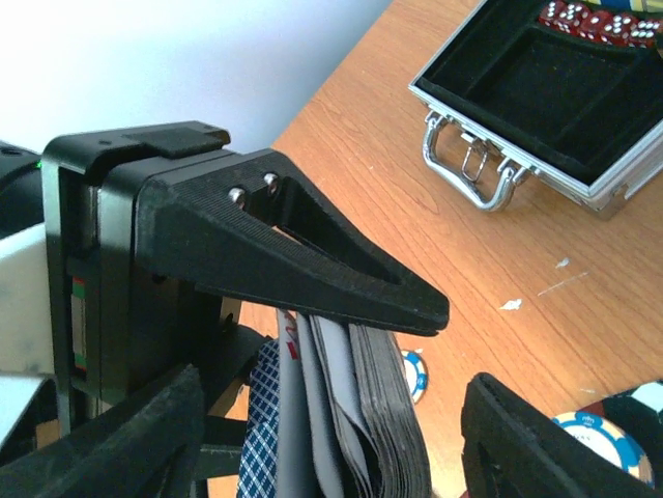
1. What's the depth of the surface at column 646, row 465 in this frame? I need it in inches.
6.7in.
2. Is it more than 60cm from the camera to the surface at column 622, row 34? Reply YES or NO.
NO
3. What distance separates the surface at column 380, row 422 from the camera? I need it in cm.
It's about 8.2cm away.
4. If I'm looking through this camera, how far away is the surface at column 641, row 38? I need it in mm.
About 242mm from the camera.
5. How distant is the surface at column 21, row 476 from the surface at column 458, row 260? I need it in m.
I get 0.276m.
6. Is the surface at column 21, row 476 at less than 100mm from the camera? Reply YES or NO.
YES
